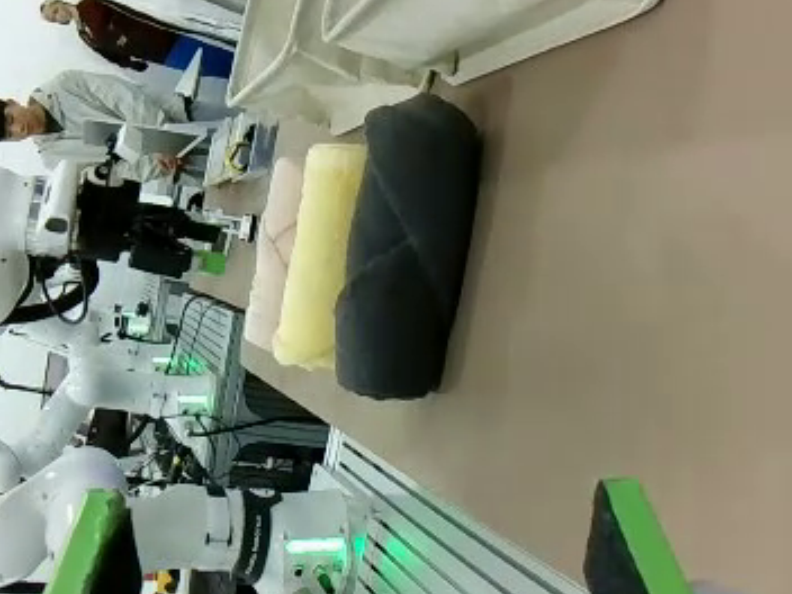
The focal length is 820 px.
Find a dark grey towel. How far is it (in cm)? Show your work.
Position in the image: (410, 230)
Edges: (384, 397), (431, 97)
Apparent size = sqrt((431 - 384)^2 + (397 - 97)^2) = 304 px
Real size ≈ 21.5 cm
Depth = focal length * real size / apparent size = 820 * 21.5 / 304 = 58.0 cm
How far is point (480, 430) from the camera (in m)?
0.536
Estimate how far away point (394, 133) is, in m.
0.570
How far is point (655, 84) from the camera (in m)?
0.418
